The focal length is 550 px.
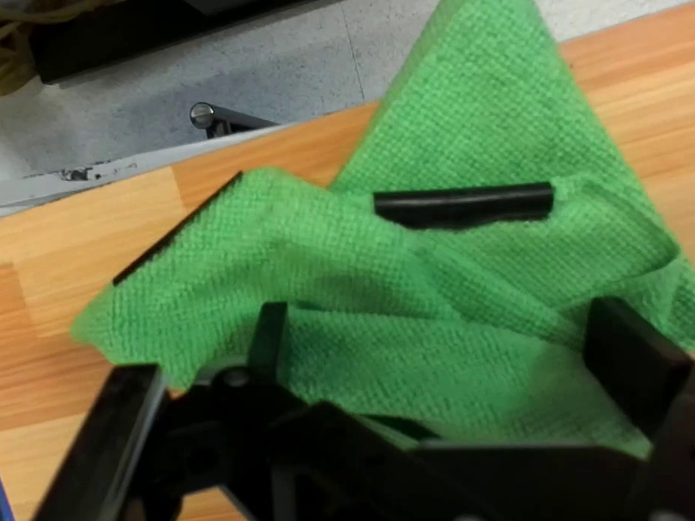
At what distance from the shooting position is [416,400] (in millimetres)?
157

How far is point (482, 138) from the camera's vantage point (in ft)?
0.52

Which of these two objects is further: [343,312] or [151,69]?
[151,69]

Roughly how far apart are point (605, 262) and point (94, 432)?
135 millimetres

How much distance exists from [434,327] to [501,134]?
0.06 meters

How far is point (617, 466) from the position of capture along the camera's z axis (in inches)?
3.57

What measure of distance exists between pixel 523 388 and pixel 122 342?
0.12 meters

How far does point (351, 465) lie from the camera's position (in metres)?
0.08

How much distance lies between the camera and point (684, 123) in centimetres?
16.2

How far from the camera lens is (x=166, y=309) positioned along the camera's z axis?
0.537 ft

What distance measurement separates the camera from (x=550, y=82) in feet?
0.50

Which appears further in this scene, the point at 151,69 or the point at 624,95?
the point at 151,69

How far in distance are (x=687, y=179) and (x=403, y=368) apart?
10.1 cm

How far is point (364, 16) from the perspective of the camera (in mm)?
733

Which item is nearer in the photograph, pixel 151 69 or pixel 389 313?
pixel 389 313

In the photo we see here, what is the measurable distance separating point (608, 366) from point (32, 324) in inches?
7.68

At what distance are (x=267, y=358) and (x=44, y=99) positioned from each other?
0.84 meters

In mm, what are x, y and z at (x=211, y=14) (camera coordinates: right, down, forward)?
(-175, -316, 711)

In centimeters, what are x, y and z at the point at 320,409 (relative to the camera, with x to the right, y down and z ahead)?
(-0.5, 2.6, 9.5)

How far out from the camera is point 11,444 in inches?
8.47

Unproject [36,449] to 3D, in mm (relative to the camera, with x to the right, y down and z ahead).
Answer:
(-120, 73, 214)
